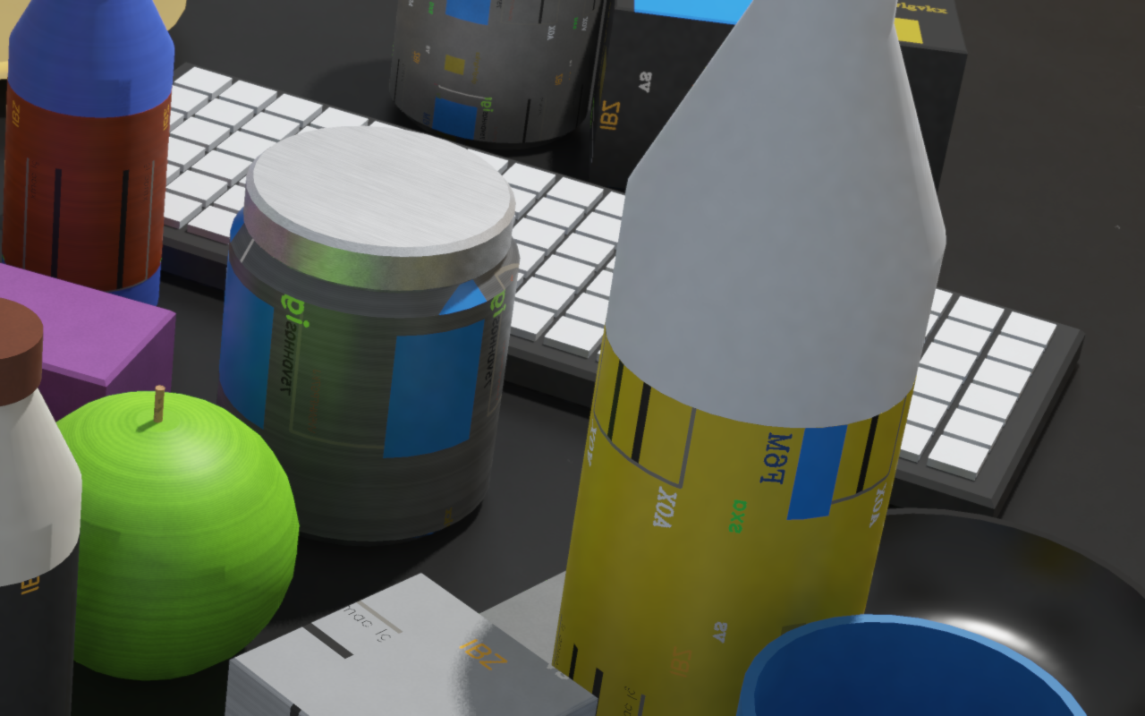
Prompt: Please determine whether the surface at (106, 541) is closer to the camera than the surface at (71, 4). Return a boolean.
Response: true

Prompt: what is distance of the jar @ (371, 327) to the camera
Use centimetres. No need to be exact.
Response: Roughly 81 cm.

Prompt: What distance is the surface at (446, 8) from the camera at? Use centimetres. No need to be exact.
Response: 107 cm.

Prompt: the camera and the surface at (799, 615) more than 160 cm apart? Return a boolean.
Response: false

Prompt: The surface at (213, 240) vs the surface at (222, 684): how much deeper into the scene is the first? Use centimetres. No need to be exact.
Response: Something like 19 cm.

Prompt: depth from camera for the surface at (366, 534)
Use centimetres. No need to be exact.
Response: Around 85 cm.

